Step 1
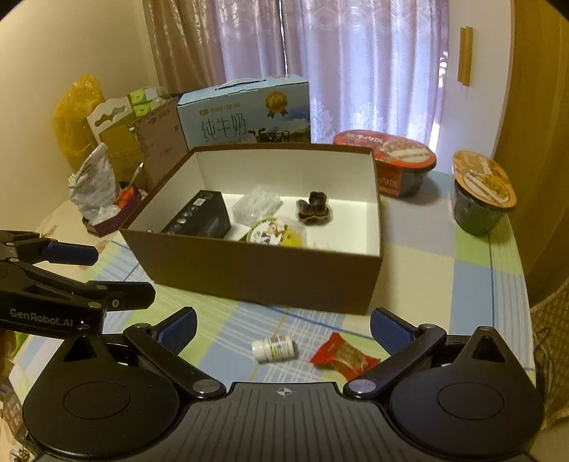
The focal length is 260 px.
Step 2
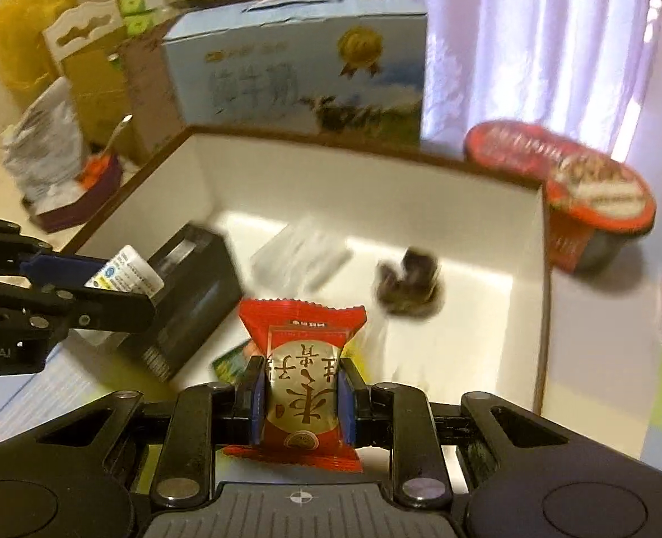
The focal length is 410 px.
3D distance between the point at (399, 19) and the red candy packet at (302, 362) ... 36.3 cm.
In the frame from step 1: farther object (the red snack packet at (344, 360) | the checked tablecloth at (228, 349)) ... The checked tablecloth.
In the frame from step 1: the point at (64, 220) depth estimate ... 108.9 cm.
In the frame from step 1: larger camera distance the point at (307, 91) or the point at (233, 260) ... The point at (307, 91).
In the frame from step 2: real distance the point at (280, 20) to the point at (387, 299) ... 28.1 cm.
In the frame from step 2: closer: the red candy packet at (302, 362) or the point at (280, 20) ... The red candy packet at (302, 362).
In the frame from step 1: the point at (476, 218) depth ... 35.6 cm.
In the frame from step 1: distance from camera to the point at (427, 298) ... 32.4 cm.
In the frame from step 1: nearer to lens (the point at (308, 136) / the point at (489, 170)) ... The point at (489, 170).
